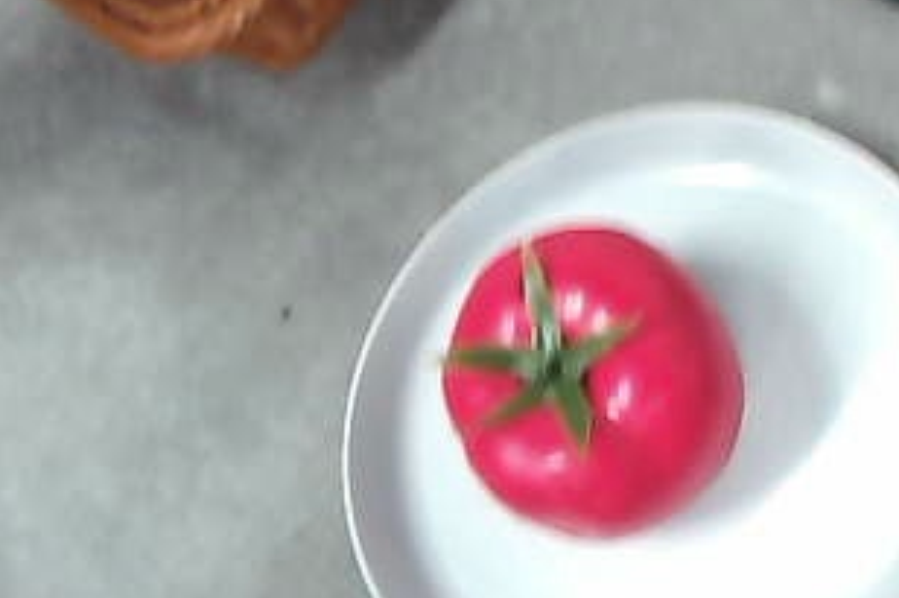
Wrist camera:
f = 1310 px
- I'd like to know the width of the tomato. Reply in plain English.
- Best guess: 7.1 cm.
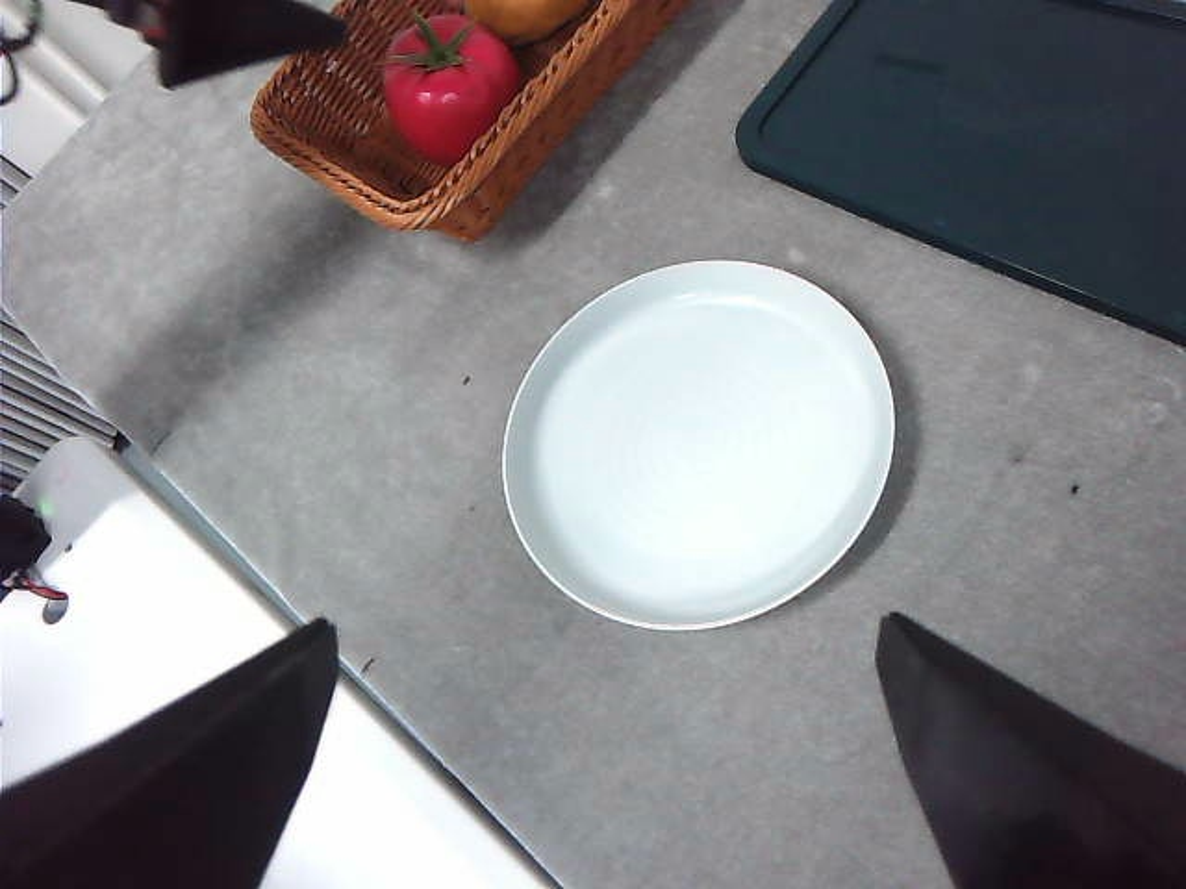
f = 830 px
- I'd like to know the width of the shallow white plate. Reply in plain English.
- Best guess: 18.3 cm.
